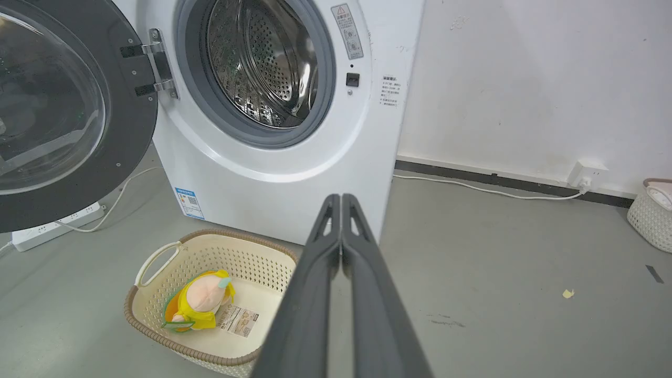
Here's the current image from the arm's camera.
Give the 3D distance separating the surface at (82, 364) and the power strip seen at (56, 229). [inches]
19.6 inches.
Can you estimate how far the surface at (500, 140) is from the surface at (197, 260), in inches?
41.0 inches.
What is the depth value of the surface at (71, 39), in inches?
15.6 inches.
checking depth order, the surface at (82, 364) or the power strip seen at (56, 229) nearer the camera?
The surface at (82, 364).
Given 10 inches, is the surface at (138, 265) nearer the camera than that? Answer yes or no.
No.
